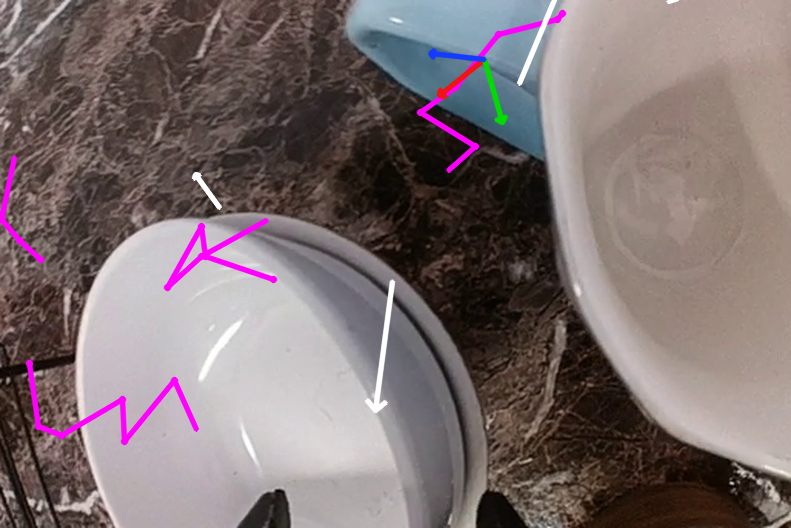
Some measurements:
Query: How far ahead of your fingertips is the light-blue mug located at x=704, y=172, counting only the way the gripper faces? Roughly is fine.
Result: Roughly 70 millimeters.
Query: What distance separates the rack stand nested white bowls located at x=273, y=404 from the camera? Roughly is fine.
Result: Roughly 139 millimeters from the viewpoint.
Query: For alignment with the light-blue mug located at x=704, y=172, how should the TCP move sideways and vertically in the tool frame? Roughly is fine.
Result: Roughly 95 millimeters right and 50 millimeters up.
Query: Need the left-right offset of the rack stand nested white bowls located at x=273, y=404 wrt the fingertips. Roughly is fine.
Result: Close to 30 millimeters left.
